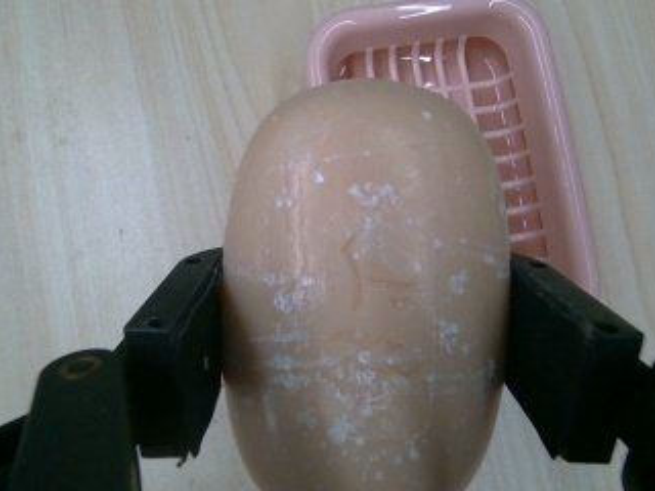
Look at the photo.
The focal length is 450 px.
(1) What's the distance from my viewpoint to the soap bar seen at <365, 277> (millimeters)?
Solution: 68 millimetres
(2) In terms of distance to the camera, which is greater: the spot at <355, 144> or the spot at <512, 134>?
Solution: the spot at <512, 134>
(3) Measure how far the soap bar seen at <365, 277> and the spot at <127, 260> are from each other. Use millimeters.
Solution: 135 millimetres
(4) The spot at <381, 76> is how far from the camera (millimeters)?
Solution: 160 millimetres
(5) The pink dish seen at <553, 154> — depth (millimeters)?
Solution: 152 millimetres
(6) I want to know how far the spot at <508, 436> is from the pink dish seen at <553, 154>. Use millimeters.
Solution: 108 millimetres
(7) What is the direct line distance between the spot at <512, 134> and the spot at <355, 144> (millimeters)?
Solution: 113 millimetres
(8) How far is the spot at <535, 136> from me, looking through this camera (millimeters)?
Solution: 156 millimetres
